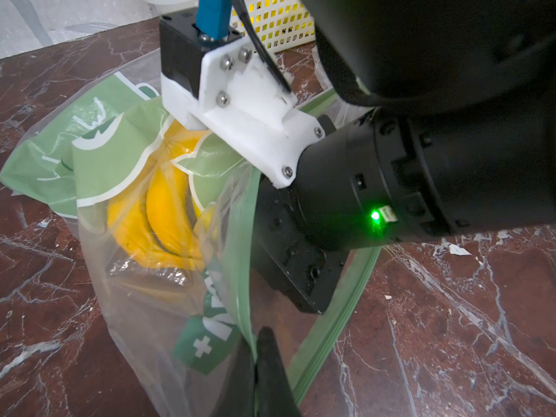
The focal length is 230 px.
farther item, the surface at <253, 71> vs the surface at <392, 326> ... the surface at <392, 326>
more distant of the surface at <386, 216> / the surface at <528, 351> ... the surface at <528, 351>
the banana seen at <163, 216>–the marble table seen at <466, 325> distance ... 24.5 cm
